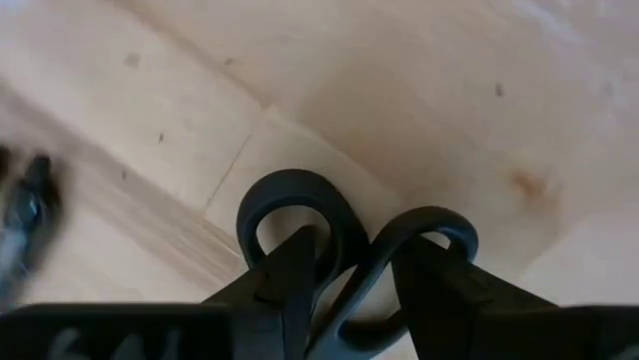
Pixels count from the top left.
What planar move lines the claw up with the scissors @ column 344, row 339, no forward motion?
Move the gripper 0.3cm left and 2.6cm down.
